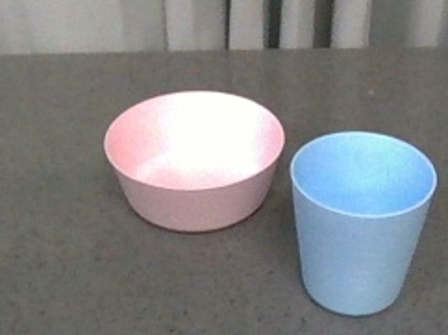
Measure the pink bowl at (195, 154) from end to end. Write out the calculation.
Physical span ≈ 11.3 cm
Edges: (110, 161), (276, 161)
Apparent span = 276 − 110 = 166 px
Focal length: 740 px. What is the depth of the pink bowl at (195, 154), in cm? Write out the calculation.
Distance = focal length × physical span / apparent span = 740 × 11.3 / 166 = 50.4 cm
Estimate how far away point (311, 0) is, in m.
0.706
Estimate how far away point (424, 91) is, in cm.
66.0
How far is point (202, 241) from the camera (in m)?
0.484
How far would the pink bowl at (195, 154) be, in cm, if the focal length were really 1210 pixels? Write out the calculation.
Distance = focal length × physical span / apparent span = 1210 × 11.3 / 166 = 82.4 cm
